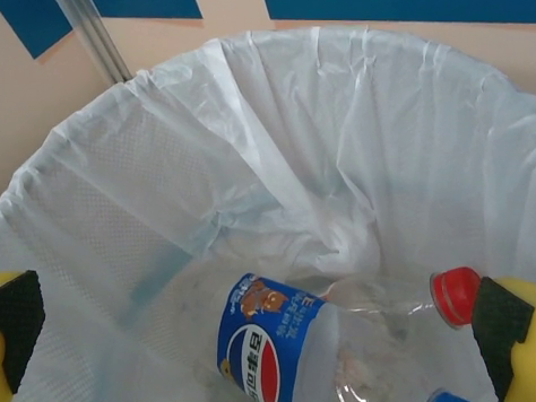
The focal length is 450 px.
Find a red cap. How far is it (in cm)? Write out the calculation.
Location: (454, 294)
Endpoints: (455, 268), (455, 328)
Apparent size = 328 − 268 = 60 px
True size ≈ 3.2 cm
Depth = focal length × true size ÷ apparent size = 450 × 3.2 ÷ 60 = 24.0 cm
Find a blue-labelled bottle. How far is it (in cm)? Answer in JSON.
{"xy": [276, 341], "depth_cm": 26.6}
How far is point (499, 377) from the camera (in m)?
0.086
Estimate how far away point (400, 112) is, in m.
0.254
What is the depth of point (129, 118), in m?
0.284
